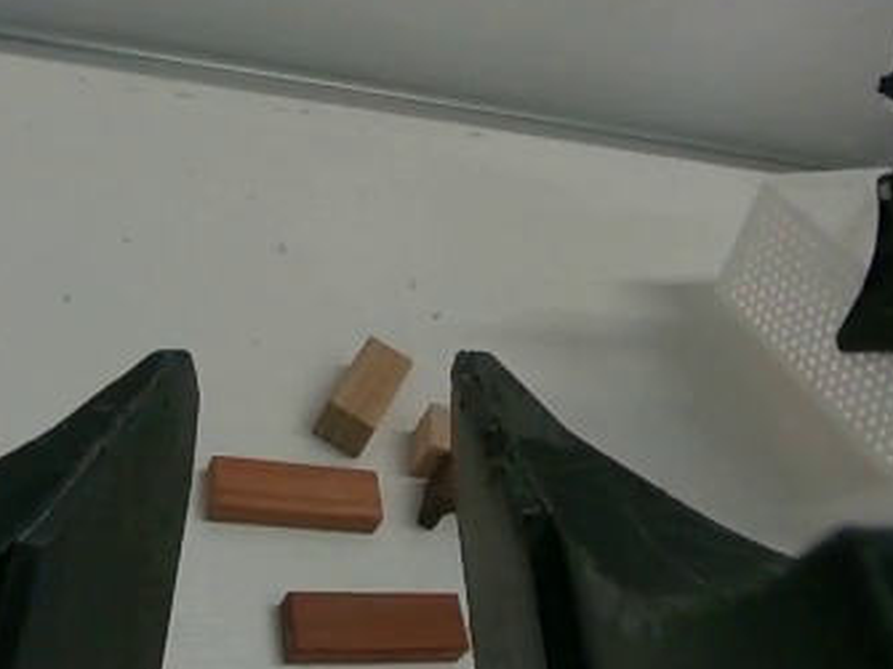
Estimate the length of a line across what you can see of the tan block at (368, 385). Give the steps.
Actual size ≈ 6.6 cm
Endpoints: (331, 447), (392, 347)
Size in the image = √((392 - 331)² + (447 - 347)²) = 117 px
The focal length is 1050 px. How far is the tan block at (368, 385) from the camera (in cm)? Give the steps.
Depth = focal length · actual size / size in the image = 1050 · 6.6 / 117 = 59.2 cm
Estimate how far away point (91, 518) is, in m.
0.09
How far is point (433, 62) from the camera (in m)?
0.88
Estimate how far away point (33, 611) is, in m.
0.08
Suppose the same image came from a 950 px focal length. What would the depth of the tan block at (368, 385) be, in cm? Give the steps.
Depth = focal length · actual size / size in the image = 950 · 6.6 / 117 = 53.6 cm
